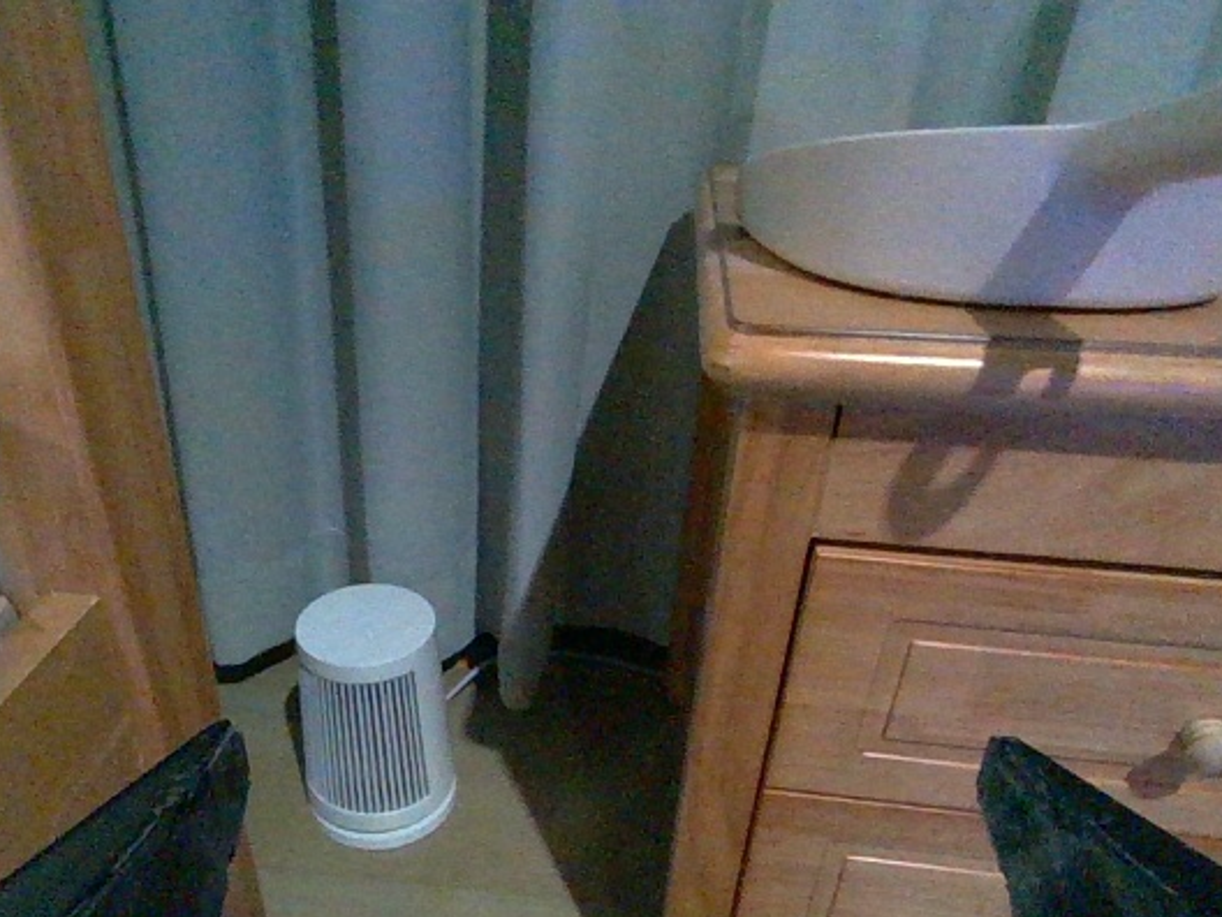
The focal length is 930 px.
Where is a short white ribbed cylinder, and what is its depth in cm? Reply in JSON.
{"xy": [376, 705], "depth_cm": 72.5}
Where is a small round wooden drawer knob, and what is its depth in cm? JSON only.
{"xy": [1216, 749], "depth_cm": 40.4}
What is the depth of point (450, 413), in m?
0.78
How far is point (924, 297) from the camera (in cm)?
39.1
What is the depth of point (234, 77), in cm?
66.3
